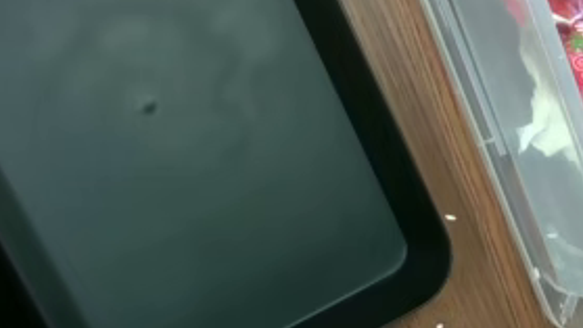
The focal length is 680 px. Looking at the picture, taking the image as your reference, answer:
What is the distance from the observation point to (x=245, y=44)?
0.332m

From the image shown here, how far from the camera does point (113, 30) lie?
1.071 feet

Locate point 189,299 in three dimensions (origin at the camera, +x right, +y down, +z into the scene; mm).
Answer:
(-47, 64, 327)

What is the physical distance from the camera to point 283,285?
331 mm

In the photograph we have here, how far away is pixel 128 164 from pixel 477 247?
0.577ft

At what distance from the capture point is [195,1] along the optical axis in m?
0.330

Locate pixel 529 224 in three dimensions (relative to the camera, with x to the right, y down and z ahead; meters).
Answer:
(0.126, 0.032, 0.344)

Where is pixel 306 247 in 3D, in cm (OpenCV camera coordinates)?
(0.8, 4.1, 33.3)

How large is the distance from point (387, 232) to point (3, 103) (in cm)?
18.4

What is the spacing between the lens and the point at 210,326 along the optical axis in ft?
1.075

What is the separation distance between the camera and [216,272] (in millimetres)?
329

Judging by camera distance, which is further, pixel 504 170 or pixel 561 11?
pixel 504 170

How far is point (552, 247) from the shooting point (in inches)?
13.44

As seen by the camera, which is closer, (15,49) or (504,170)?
(15,49)

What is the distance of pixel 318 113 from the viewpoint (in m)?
0.335

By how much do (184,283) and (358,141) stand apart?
10.7cm

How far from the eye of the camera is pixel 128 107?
326 mm

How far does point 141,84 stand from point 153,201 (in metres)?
0.054

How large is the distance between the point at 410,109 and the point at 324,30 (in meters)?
0.057

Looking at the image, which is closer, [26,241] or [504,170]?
[26,241]

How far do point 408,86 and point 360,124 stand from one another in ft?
0.105
